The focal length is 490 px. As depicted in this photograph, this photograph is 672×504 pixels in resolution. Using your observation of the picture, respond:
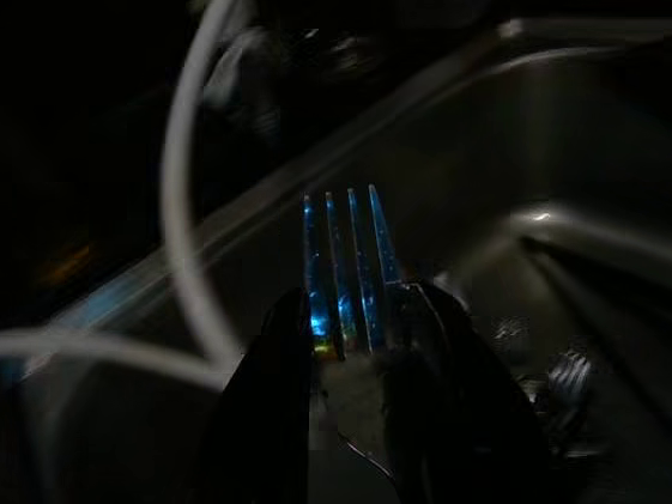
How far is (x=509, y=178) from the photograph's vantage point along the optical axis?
0.495 metres

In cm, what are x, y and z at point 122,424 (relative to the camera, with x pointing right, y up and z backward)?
(-12.5, -10.1, -28.4)

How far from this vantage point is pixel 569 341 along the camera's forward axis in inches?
16.89

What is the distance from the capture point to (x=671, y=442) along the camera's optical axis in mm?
360

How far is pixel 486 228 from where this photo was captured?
510mm

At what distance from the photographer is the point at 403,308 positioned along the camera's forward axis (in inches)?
3.83

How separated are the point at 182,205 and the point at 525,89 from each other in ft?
1.200

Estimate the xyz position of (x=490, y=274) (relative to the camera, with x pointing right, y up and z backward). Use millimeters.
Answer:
(156, -23, -496)

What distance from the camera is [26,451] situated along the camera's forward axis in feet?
0.802

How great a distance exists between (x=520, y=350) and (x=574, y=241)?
0.133 metres

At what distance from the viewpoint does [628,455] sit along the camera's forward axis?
0.360 meters

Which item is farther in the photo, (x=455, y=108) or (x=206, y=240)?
(x=455, y=108)

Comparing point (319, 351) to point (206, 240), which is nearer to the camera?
point (319, 351)

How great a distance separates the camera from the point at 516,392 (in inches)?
2.93

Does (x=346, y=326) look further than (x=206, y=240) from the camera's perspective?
No

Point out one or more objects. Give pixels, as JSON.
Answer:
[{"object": "metal fork", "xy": [347, 253]}]

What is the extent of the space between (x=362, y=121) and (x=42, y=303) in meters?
0.267

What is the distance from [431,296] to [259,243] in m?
0.272
